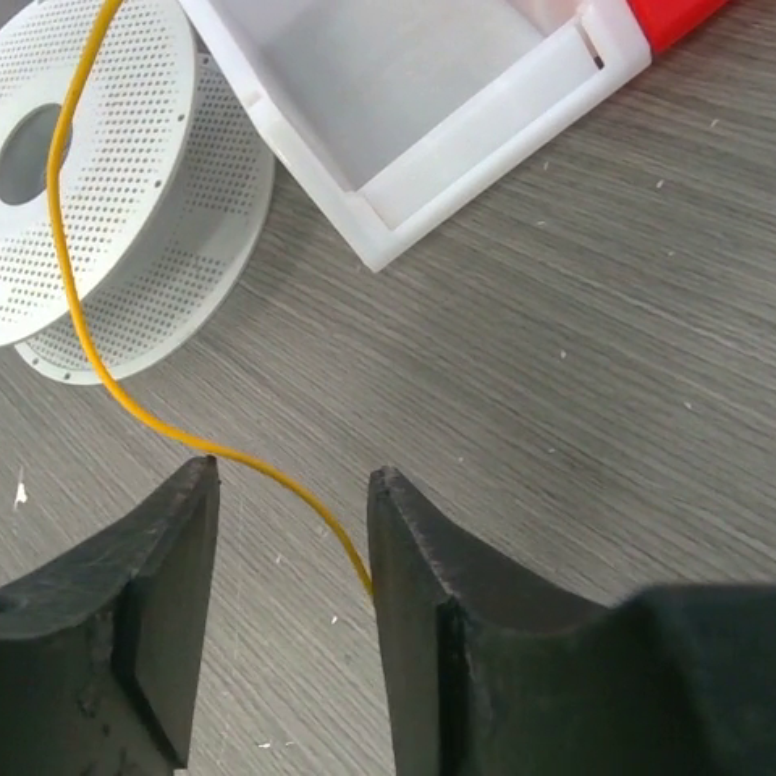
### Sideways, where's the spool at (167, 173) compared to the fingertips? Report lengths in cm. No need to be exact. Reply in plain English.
Best guess: 5cm left.

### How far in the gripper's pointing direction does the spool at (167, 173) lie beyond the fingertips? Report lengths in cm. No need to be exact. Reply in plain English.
About 17cm, forward only.

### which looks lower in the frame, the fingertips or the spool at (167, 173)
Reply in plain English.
In the frame, the fingertips appear lower than the spool at (167, 173).

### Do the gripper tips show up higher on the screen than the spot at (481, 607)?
Yes.

